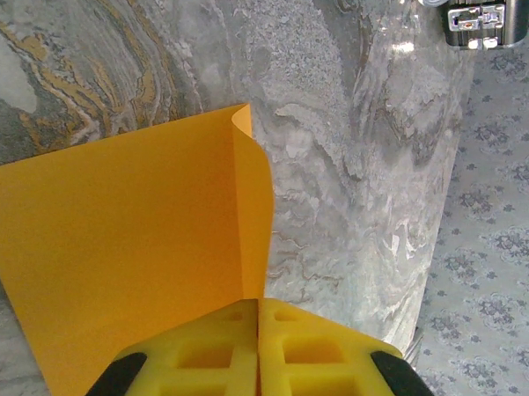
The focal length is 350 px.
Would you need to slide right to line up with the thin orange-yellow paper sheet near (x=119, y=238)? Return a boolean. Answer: False
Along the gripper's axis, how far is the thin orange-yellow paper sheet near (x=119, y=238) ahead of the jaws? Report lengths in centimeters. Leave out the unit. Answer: 1.9
